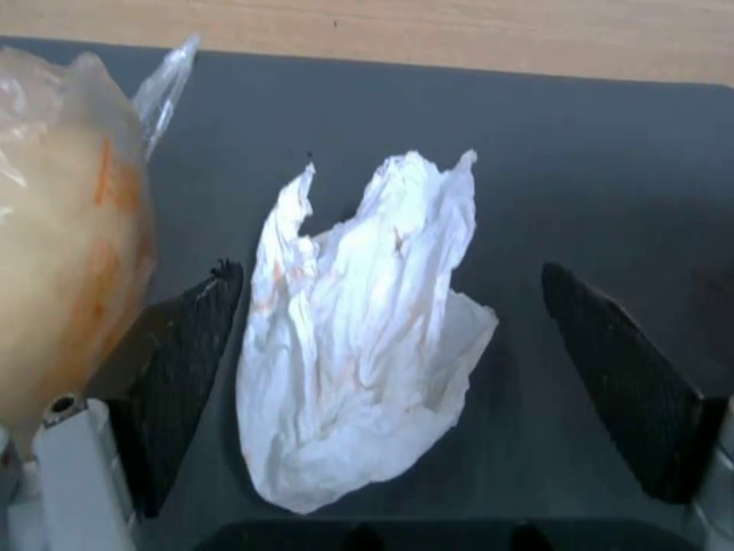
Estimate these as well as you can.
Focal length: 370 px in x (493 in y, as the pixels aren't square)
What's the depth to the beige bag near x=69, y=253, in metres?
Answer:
0.09
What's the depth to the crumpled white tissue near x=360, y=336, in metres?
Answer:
0.10
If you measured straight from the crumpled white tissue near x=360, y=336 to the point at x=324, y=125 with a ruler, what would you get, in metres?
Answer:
0.10
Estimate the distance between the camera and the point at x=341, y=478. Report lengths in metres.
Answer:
0.09
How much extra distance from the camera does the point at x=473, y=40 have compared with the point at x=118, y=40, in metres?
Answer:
0.06
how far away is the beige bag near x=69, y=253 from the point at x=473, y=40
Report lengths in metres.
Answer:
0.24
